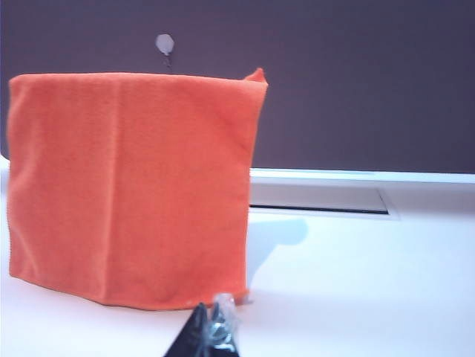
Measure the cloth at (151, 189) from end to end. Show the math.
True span ≈ 28.2 cm
Endpoints: (7, 189), (249, 189)
Span in pixels = 249 - 7 = 242 px
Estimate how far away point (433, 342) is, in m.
0.30
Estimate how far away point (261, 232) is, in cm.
48.4
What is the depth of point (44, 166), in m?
0.38
